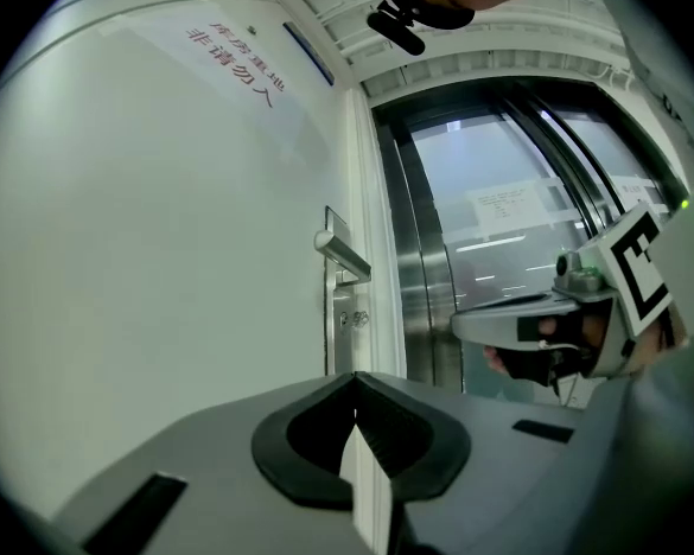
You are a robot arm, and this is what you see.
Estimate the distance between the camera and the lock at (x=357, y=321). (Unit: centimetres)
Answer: approx. 31.0cm
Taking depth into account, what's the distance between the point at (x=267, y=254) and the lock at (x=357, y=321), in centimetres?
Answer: approx. 19.3cm
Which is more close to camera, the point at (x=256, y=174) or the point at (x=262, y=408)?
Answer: the point at (x=262, y=408)
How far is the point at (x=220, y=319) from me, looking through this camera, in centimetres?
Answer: approx. 12.9cm
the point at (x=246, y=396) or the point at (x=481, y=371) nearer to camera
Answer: the point at (x=246, y=396)
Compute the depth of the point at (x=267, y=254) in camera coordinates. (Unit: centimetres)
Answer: approx. 18.6cm
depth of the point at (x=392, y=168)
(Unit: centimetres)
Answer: approx. 81.6cm
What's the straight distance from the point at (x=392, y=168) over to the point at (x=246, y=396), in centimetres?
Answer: approx. 99.8cm
